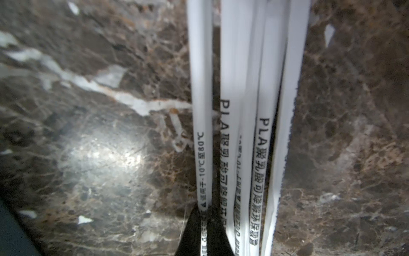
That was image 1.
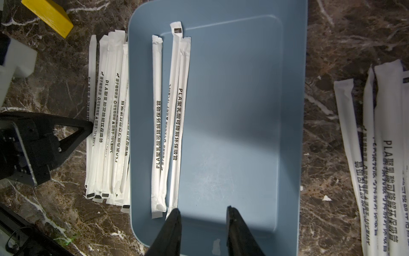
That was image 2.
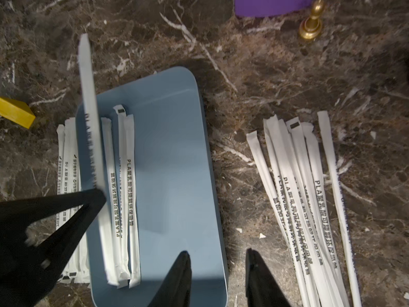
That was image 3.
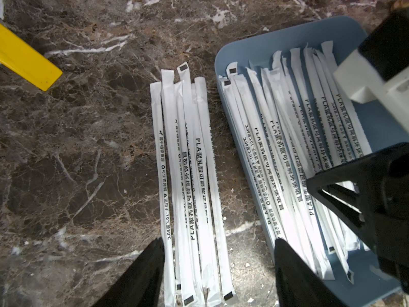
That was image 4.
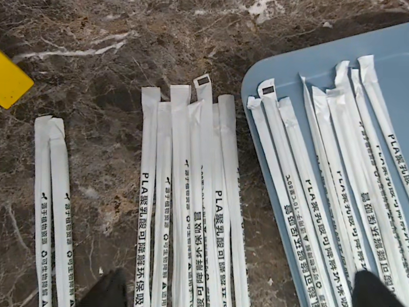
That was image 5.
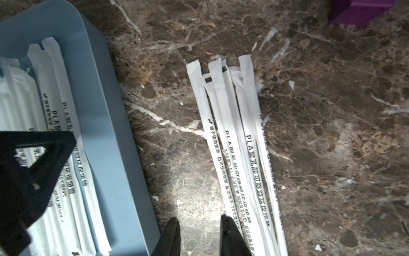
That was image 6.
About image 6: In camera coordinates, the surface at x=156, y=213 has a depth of 7.9 in.
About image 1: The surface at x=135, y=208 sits 3.5 in from the camera.
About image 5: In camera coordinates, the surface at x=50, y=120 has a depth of 10.7 in.
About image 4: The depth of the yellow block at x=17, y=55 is 7.3 in.
